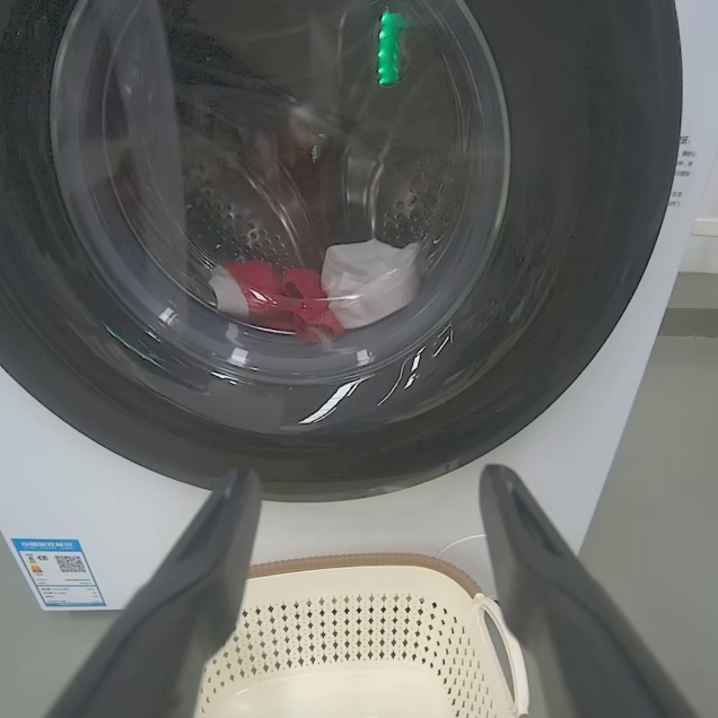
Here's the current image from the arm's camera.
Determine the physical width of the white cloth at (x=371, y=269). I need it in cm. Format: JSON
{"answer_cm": 8.7}
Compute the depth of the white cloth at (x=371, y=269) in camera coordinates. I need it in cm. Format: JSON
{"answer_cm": 48.6}
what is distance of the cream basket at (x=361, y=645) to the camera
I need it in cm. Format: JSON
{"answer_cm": 55.0}
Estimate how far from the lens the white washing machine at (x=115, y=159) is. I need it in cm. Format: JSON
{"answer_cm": 39.9}
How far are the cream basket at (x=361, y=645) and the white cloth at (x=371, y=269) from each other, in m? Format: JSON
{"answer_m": 0.365}
